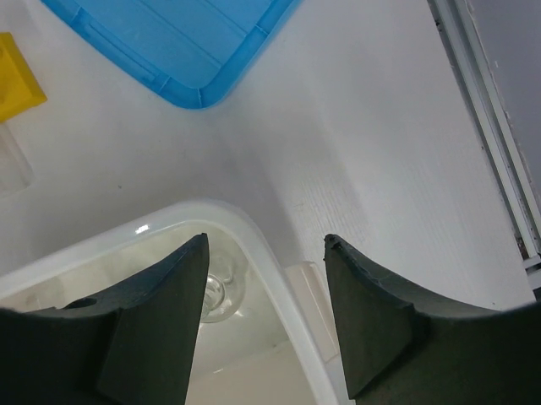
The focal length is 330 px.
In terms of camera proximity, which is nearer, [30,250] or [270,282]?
[270,282]

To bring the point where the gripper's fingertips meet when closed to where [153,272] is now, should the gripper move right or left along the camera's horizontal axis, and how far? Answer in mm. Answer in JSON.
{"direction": "left", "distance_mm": 33}

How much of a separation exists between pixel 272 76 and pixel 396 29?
5.55 inches

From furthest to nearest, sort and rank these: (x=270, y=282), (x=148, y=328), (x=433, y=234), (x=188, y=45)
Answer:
1. (x=433, y=234)
2. (x=188, y=45)
3. (x=270, y=282)
4. (x=148, y=328)

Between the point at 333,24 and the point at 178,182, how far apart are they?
24.1 centimetres

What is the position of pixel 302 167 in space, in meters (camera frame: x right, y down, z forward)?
(0.035, -0.040, 0.369)

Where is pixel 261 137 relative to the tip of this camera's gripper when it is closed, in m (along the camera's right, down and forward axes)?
(-0.008, -0.089, 0.215)

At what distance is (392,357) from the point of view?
69 millimetres

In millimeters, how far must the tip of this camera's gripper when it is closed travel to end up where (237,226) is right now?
49

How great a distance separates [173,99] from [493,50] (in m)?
0.372

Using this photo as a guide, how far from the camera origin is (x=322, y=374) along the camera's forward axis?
208mm

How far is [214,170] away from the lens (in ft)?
1.212

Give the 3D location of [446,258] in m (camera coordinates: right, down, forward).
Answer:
(0.205, 0.064, 0.381)

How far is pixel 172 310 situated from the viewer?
0.093m

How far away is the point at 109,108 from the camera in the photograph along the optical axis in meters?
0.362

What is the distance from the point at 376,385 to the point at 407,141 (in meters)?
0.330

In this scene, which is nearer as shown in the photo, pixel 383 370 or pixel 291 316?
pixel 383 370

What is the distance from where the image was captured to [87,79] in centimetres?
35.8

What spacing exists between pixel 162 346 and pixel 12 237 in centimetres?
40.4

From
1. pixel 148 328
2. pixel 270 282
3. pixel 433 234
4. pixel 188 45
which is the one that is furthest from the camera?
pixel 433 234

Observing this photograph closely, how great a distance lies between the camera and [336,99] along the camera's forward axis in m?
0.359

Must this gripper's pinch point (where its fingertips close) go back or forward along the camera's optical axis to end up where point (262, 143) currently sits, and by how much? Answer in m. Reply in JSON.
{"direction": "forward", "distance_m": 0.216}

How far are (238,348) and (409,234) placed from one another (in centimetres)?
24.3

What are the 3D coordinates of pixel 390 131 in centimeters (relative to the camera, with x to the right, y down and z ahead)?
(13.2, -8.0, 36.3)

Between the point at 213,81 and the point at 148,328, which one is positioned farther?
the point at 213,81

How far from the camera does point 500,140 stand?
0.402m

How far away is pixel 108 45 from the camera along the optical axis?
34.5 centimetres
